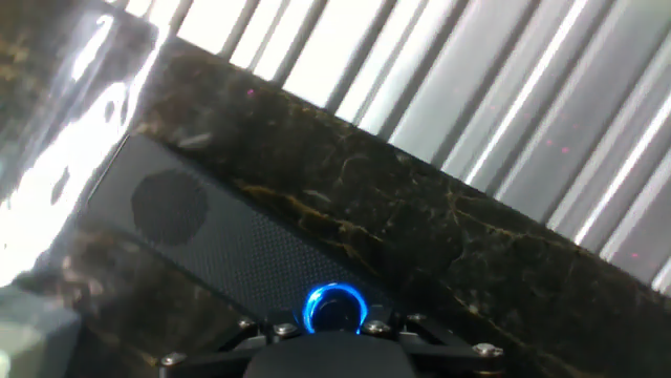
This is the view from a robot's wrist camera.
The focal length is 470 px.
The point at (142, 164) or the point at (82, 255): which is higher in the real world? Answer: point at (142, 164)
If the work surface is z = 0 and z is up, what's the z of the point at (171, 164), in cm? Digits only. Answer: 4.9
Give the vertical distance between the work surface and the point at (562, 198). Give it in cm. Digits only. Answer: 0.0
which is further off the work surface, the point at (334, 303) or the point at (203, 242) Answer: point at (334, 303)
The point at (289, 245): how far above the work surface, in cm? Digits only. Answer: 5.2
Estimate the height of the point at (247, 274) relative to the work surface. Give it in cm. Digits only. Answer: 5.3
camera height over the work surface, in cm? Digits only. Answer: 30.0
